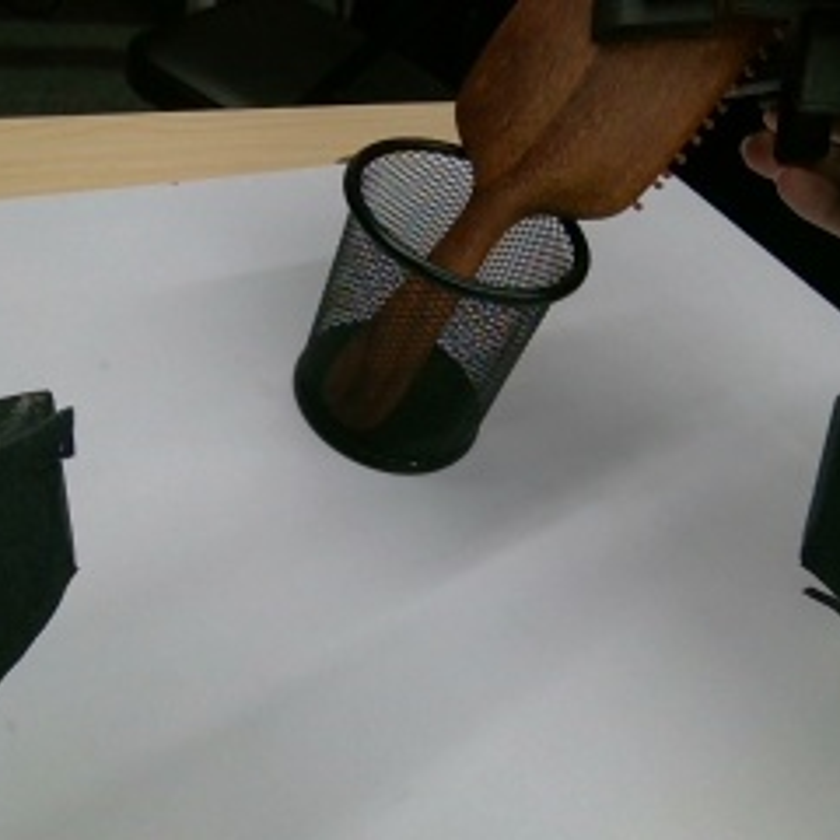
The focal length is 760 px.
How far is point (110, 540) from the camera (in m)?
0.249
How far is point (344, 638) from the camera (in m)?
0.253
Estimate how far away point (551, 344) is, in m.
0.394
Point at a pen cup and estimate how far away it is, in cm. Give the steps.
Location: (407, 183)
Edges: (334, 259), (508, 370)
Apparent span = sqrt((508 - 334)^2 + (370 - 259)^2) = 206 px
Real span ≈ 7.3 cm
Depth = focal length * real span / apparent span = 760 * 7.3 / 206 = 26.9 cm
